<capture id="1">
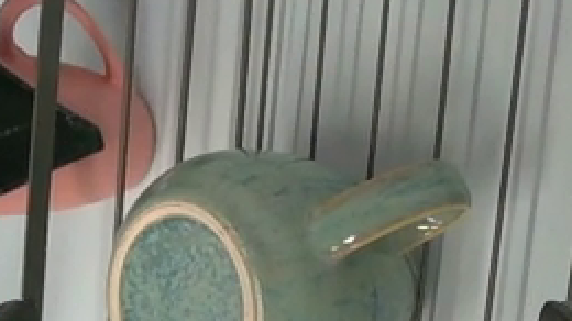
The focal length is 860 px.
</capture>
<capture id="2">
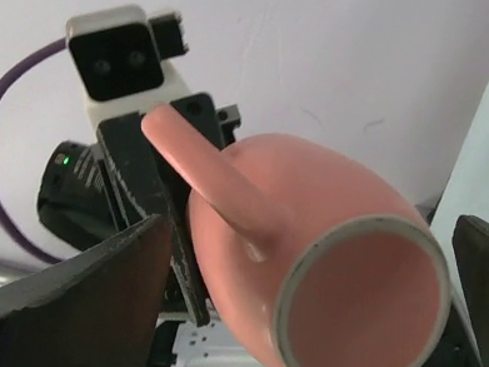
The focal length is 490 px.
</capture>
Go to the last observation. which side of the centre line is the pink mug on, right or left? right
